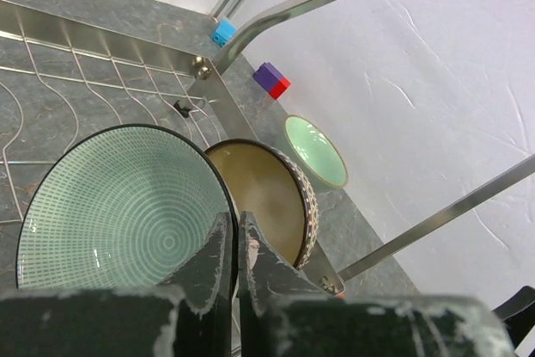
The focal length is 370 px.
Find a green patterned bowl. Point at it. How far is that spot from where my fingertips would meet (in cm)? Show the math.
Where the fingertips would meet: at (236, 221), depth: about 14.9 cm
Green patterned bowl: at (130, 199), depth: about 17.4 cm
Forward = object depth - fingertip depth = 17.4 - 14.9 = 2.5 cm
Right of the fingertips: about -5.0 cm
Down from the fingertips: about -0.7 cm
Straight-line distance = sqrt(forward^2 + right^2 + down^2) = sqrt(2.5^2 + (-5.0)^2 + (-0.7)^2) = 5.6 cm
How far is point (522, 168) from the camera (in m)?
0.32
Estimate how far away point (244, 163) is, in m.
0.27
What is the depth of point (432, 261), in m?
0.61
